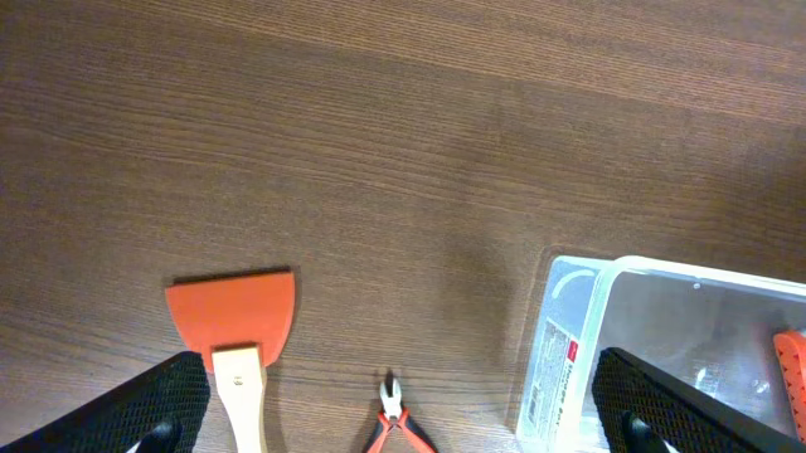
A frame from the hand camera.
[request] Would moving the gripper 6.4 centimetres in its pointing direction leave it still before the wooden handle at pixel (239, 370)?
[reply] Yes
[request] Tell me if the wooden handle at pixel (239, 370) is further right than the fingers.
[reply] No
[request] What's the approach distance from the fingertips to the container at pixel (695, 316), in centimeters? Reply in plain English.
[reply] 20.6 centimetres ahead.
[request] If the gripper were to line up with the container, would it shift left or right? Reply in plain English.
[reply] Pretty sure it's right.
[request] Range to the white label, in centimeters? Reply in plain English.
[reply] About 28.3 centimetres.
